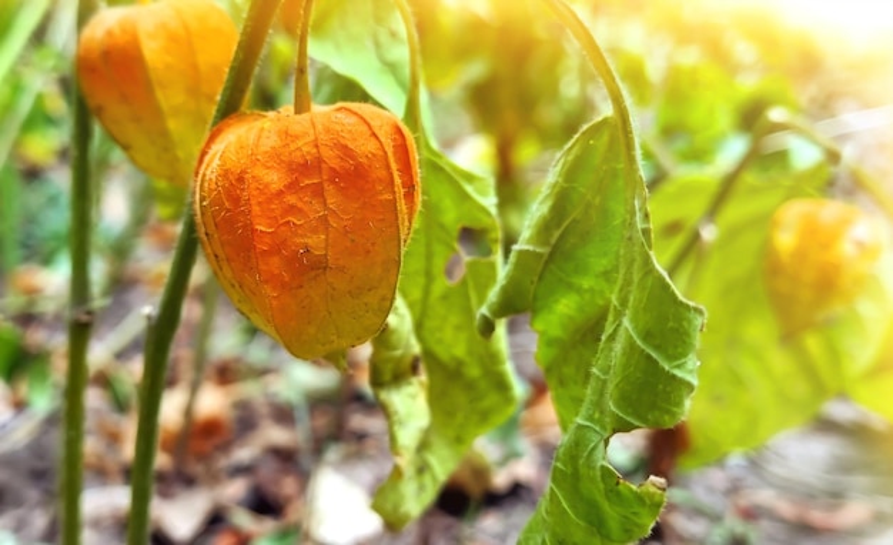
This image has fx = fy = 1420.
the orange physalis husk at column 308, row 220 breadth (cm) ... 4.5
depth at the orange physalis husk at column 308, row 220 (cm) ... 26.4
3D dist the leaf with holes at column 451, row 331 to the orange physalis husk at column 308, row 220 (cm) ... 8.0
